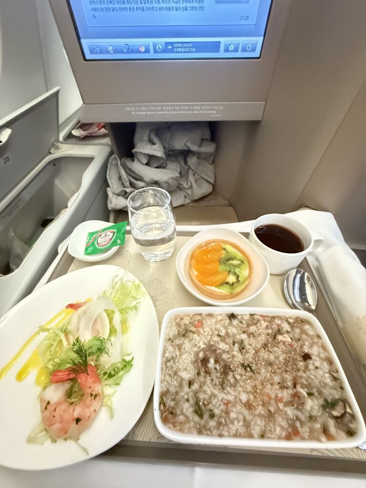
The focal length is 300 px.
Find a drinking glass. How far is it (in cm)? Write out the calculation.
Pixel: (152, 223)
Opposite edges: (145, 188), (159, 260)
Span in the image = √((159 − 145)² + (260 − 188)²) = 73 px
Actual span ≈ 9.8 cm
Distance = focal length × actual span ÷ span in the image = 300 × 9.8 ÷ 73 = 40.3 cm
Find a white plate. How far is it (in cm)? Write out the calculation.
Pixel: (245, 245)
Opposite edges: (178, 252), (268, 279)
Span in the image = √((268 − 178)² + (279 − 252)²) = 94 px
Actual span ≈ 11.2 cm
Distance = focal length × actual span ÷ span in the image = 300 × 11.2 ÷ 94 = 35.7 cm
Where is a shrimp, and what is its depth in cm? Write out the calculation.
Pixel: (66, 411)
Opposite edges: (52, 436), (90, 364)
Span in the image = √((90 − 52)² + (436 − 364)²) = 81 px
Actual span ≈ 7.3 cm
Distance = focal length × actual span ÷ span in the image = 300 × 7.3 ÷ 81 = 27.0 cm
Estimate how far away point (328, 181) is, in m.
0.421
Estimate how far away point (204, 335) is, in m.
0.295
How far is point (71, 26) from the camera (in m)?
0.404
